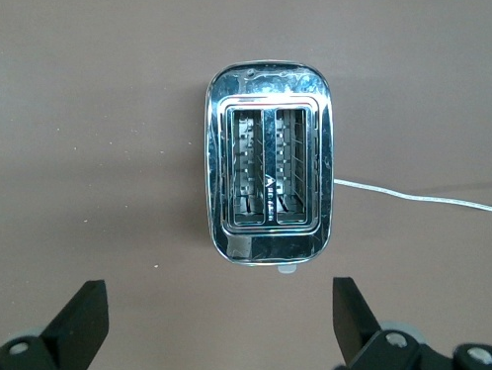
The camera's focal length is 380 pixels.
the toaster at (268, 174) horizontal side vs hand: right
fingers to the toaster at (268, 174) forward along the tool axis: 299mm
